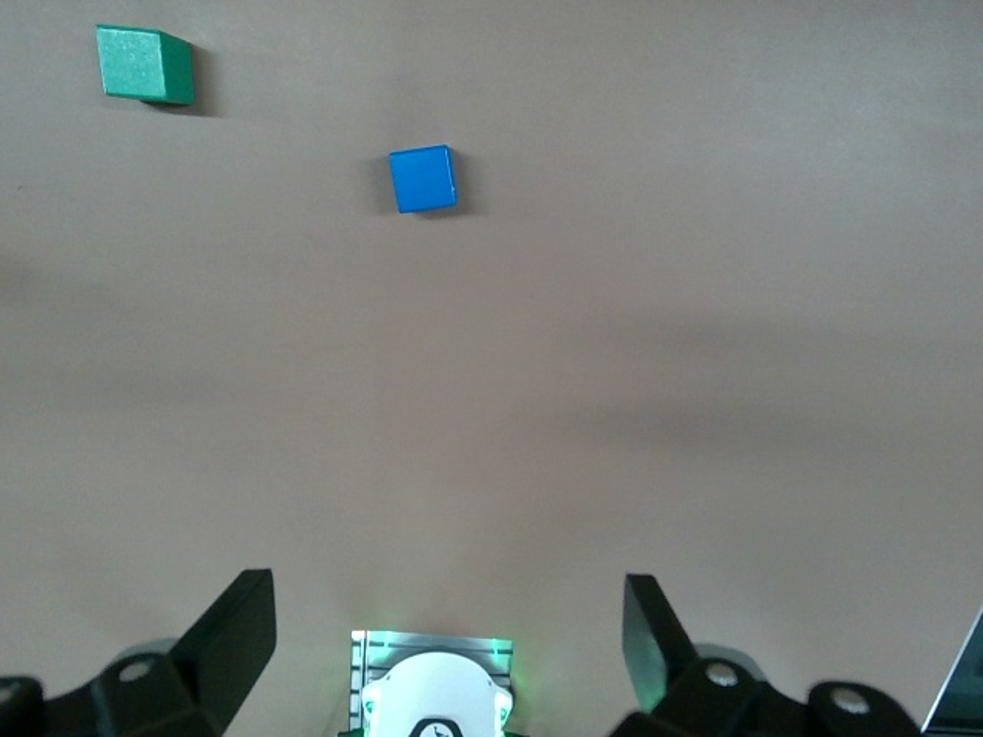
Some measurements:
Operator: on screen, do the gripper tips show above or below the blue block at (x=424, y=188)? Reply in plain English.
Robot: The gripper tips appear below the blue block at (x=424, y=188) in the shot.
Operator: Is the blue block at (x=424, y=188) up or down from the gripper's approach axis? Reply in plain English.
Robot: For pointing at the blue block at (x=424, y=188), the required vertical shift in the gripper frame is up.
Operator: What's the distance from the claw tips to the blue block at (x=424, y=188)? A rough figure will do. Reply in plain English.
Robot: Measured at the fingertips, my distance to the blue block at (x=424, y=188) is 0.40 meters.
